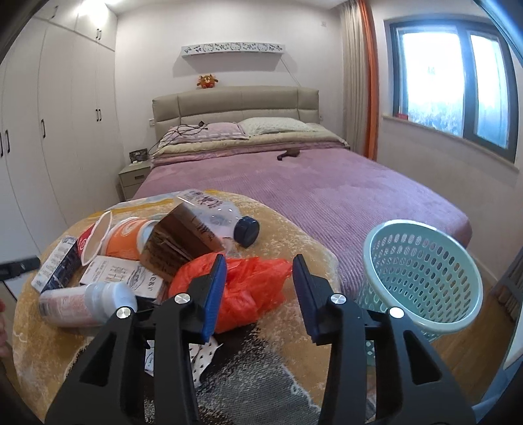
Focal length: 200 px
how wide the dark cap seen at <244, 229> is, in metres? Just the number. 0.035
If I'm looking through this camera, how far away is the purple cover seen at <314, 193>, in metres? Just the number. 0.891
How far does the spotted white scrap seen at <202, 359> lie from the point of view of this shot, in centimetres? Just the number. 13.3
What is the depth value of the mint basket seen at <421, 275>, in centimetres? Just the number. 31.1
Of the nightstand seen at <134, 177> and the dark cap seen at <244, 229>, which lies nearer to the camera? dark cap
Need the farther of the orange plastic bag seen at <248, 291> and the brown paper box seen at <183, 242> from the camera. brown paper box
